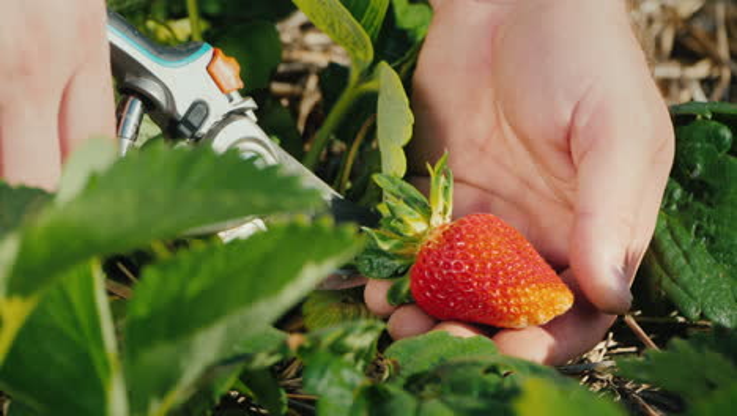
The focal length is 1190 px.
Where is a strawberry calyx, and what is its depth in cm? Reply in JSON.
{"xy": [405, 221], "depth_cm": 35.0}
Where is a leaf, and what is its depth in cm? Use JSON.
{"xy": [392, 122], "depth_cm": 37.2}
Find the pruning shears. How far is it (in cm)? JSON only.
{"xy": [199, 103], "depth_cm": 39.3}
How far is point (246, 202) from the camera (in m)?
0.225
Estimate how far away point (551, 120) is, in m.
0.372
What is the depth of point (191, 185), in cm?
22.6
